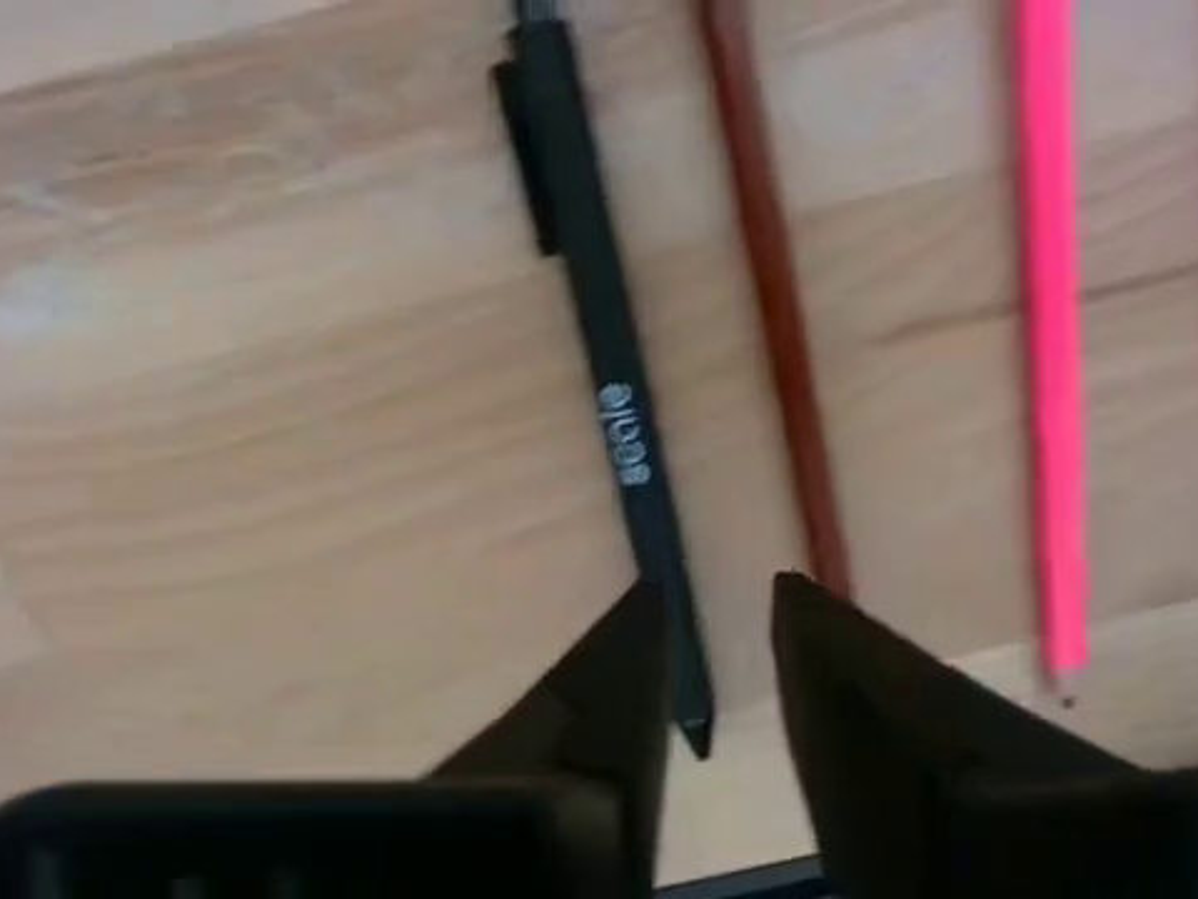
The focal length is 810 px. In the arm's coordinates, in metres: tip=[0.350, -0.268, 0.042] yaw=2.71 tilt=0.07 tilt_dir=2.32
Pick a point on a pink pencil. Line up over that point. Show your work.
Pink pencil: at (1056, 540)
Spot straight below the gripper: (688, 506)
Offset right in the picture ≈ 0.062 m
Offset up in the picture ≈ -0.006 m
Picture right, in the arm's axes = (cos(yaw), sin(yaw)) = (cos(2.71), sin(2.71)) = (-0.908, 0.418)
Picture up, in the arm's axes = (-sin(yaw), cos(yaw)) = (-0.418, -0.908)
Move = offset right · picture right + offset up · picture up = 0.062 · (-0.908, 0.418) + (-0.006) · (-0.418, -0.908) = (-0.054, 0.031) m
Goal = tip + move = (0.350, -0.268) + (-0.054, 0.031) = (0.296, -0.237) m
Distance to move = √((-0.054)² + 0.031²) = 0.062 m
Lined up to begin with (within 0.02 m)? 0.062 ≥ 0.02, so no
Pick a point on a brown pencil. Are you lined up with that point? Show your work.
Brown pencil: at (817, 515)
Spot straight below the gripper: (688, 506)
Offset right in the picture ≈ 0.022 m
Offset up in the picture ≈ -0.003 m
Picture right, in the arm's axes = (cos(yaw), sin(yaw)) = (cos(2.71), sin(2.71)) = (-0.908, 0.418)
Picture up, in the arm's axes = (-sin(yaw), cos(yaw)) = (-0.418, -0.908)
Move = offset right · picture right + offset up · picture up = 0.022 · (-0.908, 0.418) + (-0.003) · (-0.418, -0.908) = (-0.019, 0.012) m
Goal = tip + move = (0.350, -0.268) + (-0.019, 0.012) = (0.331, -0.256) m
Distance to move = √((-0.019)² + 0.012²) = 0.022 m
Lined up (within 0.02 m)? 0.022 ≥ 0.02, so no
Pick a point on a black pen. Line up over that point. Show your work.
Black pen: at (540, 83)
Spot straight below the gripper: (688, 506)
Offset right in the picture ≈ -0.021 m
Offset up in the picture ≈ 0.065 m
Picture right, in the arm's axes = (cos(yaw), sin(yaw)) = (cos(2.71), sin(2.71)) = (-0.908, 0.418)
Picture up, in the arm's axes = (-sin(yaw), cos(yaw)) = (-0.418, -0.908)
Move = offset right · picture right + offset up · picture up = -0.021 · (-0.908, 0.418) + 0.065 · (-0.418, -0.908) = (-0.008, -0.068) m
Goal = tip + move = (0.350, -0.268) + (-0.008, -0.068) = (0.342, -0.336) m
Distance to move = √((-0.008)² + (-0.068)²) = 0.068 m
Lined up to begin with (within 0.02 m)? 0.068 ≥ 0.02, so no
